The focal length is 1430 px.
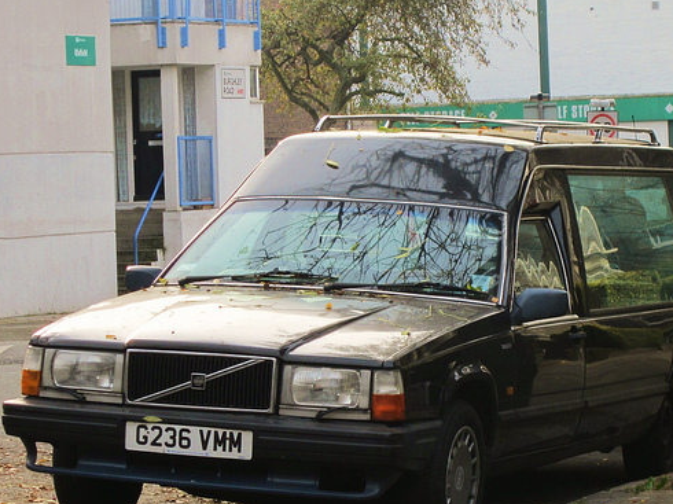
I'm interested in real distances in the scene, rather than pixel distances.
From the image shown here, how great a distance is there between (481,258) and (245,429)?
179 cm

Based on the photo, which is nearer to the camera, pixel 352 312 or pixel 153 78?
pixel 352 312

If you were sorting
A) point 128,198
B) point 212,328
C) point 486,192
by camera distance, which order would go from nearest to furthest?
point 212,328, point 486,192, point 128,198

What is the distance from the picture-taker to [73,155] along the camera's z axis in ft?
74.5

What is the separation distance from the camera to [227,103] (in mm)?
29881

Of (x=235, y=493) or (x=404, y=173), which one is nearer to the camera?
(x=235, y=493)

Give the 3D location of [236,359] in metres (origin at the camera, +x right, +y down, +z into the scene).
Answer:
(-0.44, 0.47, 6.28)

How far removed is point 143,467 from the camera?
654 centimetres

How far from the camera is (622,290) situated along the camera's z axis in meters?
8.57

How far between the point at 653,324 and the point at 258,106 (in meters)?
23.4

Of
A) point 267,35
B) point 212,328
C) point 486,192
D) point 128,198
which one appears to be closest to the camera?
point 212,328

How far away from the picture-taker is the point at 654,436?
904cm

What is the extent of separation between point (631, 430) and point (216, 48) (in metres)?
21.8

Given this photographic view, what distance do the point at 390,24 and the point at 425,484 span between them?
3373cm

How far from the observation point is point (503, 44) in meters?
57.2

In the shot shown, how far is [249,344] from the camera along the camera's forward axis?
6281 millimetres

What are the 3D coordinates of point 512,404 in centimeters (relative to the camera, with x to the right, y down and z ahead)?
(89, 77, 717)

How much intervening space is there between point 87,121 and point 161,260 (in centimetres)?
491

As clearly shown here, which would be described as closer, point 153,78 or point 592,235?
point 592,235

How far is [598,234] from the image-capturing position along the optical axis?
8438mm

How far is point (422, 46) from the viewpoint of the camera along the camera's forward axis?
128 feet

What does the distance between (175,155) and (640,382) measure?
20.7 meters

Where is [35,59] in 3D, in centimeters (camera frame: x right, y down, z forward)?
(-461, -294, 2196)
